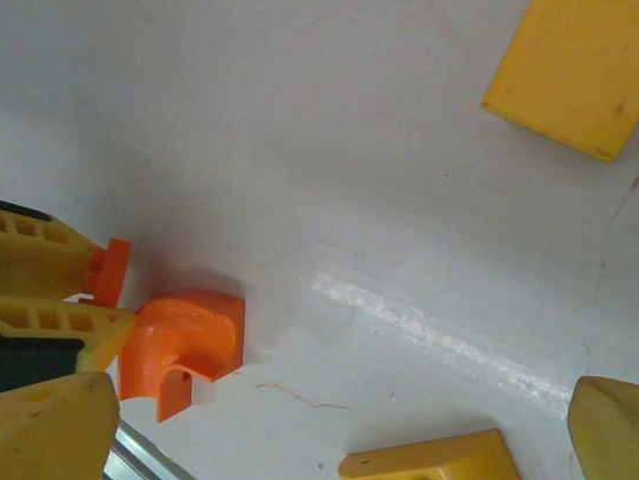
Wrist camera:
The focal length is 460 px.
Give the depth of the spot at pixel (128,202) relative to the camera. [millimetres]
Roughly 235 millimetres from the viewpoint.
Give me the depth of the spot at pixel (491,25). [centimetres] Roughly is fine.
The spot at pixel (491,25) sits about 13 centimetres away.
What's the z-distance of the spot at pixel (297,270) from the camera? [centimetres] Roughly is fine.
18 centimetres from the camera.
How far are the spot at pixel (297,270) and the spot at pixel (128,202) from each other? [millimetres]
About 108 millimetres, straight-line.
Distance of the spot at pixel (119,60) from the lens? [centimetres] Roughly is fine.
Roughly 23 centimetres.
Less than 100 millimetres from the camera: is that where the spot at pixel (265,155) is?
Nope.
